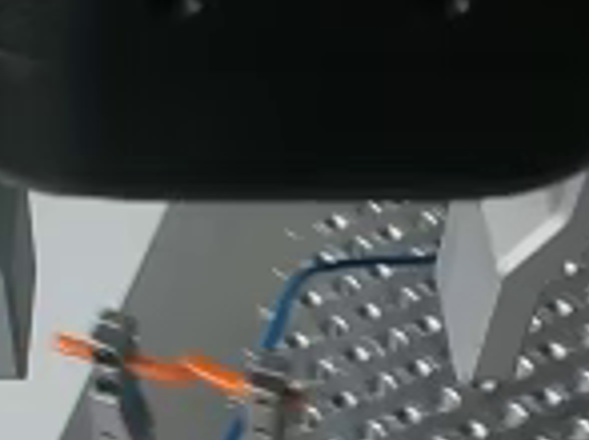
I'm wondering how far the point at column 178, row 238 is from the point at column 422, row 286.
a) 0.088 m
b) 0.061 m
a
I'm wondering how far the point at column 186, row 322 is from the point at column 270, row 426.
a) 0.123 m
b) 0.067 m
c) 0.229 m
c
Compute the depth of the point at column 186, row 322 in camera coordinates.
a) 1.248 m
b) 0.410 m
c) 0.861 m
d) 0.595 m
b
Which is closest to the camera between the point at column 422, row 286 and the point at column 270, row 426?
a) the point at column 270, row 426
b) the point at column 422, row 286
a
